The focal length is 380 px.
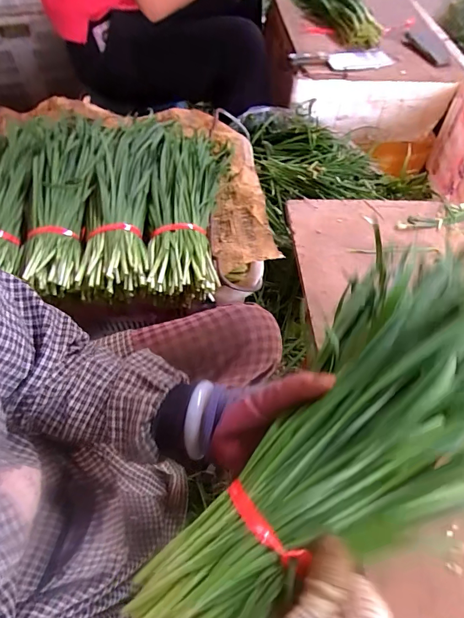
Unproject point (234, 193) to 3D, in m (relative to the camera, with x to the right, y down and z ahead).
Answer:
(0.005, -0.233, 0.765)

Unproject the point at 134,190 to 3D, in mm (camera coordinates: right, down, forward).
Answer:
(-178, -215, 692)

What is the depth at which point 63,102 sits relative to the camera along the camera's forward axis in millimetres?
887

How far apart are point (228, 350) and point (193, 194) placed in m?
0.350

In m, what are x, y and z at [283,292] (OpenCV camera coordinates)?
(0.142, -0.045, 1.050)

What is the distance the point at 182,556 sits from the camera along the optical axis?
0.284 metres

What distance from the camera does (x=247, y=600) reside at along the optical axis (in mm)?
255

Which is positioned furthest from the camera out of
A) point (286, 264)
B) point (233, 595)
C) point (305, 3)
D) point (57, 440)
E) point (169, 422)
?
point (305, 3)

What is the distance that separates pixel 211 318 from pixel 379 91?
96.8 centimetres

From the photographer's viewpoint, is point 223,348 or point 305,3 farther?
point 305,3

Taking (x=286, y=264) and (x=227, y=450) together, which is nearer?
(x=227, y=450)

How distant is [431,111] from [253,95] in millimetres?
553

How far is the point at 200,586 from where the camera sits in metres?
0.263

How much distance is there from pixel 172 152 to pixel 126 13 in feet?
2.054

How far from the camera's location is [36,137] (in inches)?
28.92

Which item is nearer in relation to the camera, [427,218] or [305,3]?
[427,218]

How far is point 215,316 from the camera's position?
48.3cm

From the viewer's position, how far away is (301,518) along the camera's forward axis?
265 millimetres

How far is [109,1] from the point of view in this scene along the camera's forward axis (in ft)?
3.454

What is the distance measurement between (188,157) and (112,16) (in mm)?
657

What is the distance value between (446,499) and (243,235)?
1.748 ft

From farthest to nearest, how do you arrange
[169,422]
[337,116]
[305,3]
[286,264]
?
[305,3]
[337,116]
[286,264]
[169,422]

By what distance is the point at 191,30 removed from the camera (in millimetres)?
1076
